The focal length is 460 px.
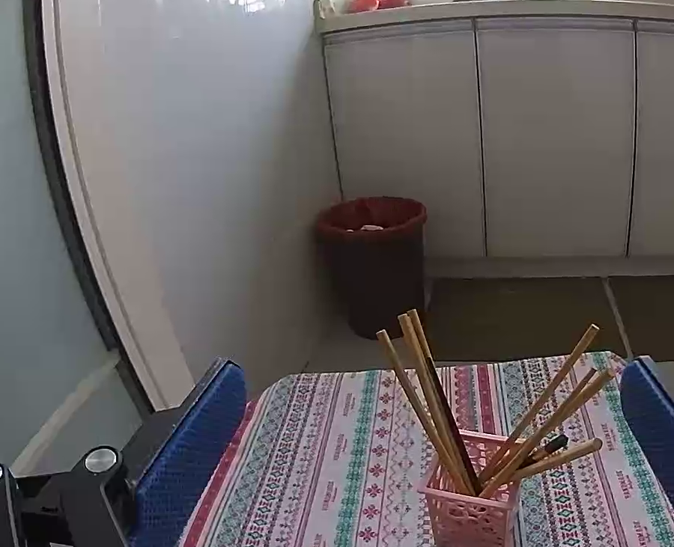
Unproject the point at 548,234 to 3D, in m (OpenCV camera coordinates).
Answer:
(0.565, -0.101, 1.146)

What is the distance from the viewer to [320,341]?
1.180 m

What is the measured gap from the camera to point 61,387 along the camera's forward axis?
370 mm

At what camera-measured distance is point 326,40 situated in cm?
110.1

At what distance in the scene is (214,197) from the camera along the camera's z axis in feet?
2.509

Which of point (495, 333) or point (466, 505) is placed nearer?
point (466, 505)

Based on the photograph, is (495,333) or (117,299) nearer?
(117,299)

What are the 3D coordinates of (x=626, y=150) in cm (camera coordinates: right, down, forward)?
(71.4, -30.4, 96.0)

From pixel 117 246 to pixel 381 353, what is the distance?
30.71 inches

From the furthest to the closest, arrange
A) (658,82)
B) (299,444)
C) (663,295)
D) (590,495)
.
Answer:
1. (663,295)
2. (658,82)
3. (299,444)
4. (590,495)

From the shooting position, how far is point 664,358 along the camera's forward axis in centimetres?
83.3

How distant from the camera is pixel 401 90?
3.607ft

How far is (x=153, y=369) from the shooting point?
1.537ft

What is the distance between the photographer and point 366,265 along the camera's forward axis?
1050 millimetres

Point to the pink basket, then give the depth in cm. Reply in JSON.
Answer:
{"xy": [471, 510], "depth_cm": 32.4}

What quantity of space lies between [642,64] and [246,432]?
3.711 ft

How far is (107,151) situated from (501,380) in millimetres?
521

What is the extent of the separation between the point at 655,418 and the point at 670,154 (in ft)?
3.885
